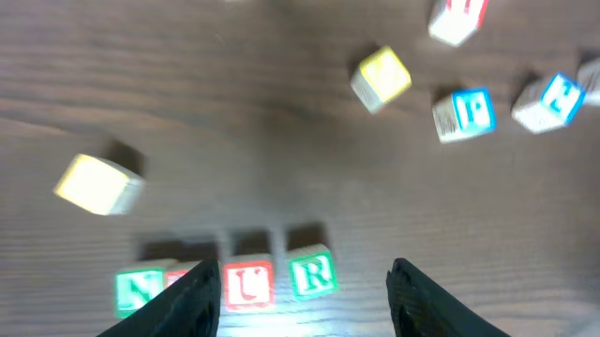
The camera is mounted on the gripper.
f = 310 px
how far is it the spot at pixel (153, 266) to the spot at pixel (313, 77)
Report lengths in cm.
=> 18.3
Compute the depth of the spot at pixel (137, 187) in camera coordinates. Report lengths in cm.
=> 22.6
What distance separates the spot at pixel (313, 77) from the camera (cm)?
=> 24.9
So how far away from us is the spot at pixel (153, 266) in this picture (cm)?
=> 20.1
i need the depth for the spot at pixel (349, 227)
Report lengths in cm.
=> 23.9
